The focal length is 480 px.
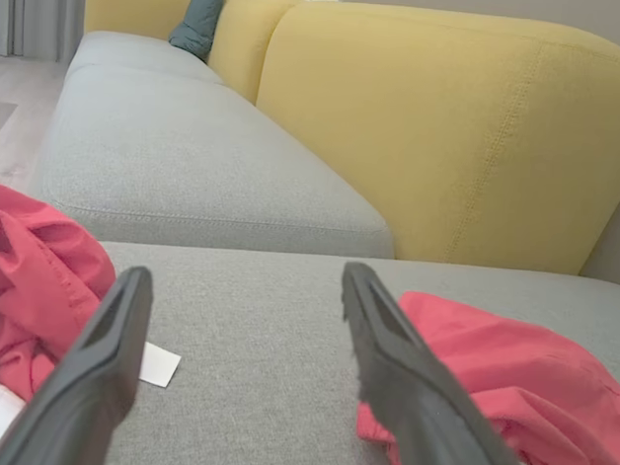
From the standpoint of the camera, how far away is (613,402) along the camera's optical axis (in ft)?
1.011

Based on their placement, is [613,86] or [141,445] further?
[613,86]

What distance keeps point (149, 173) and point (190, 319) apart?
383 millimetres

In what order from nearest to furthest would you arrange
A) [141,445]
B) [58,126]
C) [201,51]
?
1. [141,445]
2. [58,126]
3. [201,51]

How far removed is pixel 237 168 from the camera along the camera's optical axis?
2.513ft

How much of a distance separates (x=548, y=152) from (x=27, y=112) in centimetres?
209.2

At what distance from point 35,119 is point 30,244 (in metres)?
2.054

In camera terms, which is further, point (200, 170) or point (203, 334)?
point (200, 170)

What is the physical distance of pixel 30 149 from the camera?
1609mm

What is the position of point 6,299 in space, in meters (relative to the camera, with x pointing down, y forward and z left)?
(0.036, 0.239, 0.163)

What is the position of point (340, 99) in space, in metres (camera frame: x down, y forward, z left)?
(-0.299, 1.106, -0.065)

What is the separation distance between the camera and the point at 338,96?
1.117 meters

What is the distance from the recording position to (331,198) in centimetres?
79.0

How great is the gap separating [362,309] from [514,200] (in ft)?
2.348

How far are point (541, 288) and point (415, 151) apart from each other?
12.76 inches

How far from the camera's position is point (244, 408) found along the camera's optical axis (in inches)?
11.23

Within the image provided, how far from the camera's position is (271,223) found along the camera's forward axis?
2.260 feet

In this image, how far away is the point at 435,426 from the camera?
7.1 cm

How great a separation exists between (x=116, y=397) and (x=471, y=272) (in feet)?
1.863

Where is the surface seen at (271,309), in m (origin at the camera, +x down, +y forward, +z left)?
(0.063, 0.390, 0.031)

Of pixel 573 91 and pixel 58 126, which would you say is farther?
pixel 58 126

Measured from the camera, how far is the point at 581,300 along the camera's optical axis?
0.601 metres

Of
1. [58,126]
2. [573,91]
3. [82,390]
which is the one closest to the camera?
[82,390]
